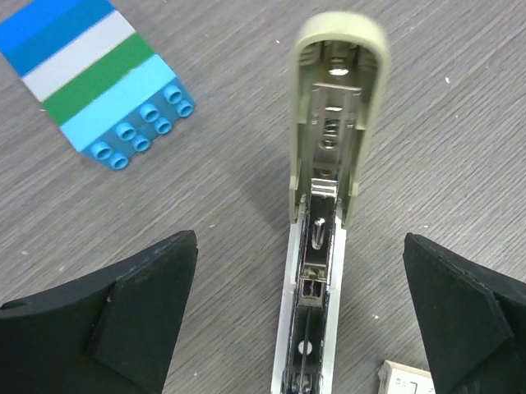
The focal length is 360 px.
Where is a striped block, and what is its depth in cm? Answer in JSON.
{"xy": [106, 86], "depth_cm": 18.5}
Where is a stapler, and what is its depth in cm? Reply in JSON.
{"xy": [340, 55], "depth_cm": 10.4}
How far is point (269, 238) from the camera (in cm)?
19.7
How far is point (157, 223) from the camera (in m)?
0.20
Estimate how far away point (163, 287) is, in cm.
11.4
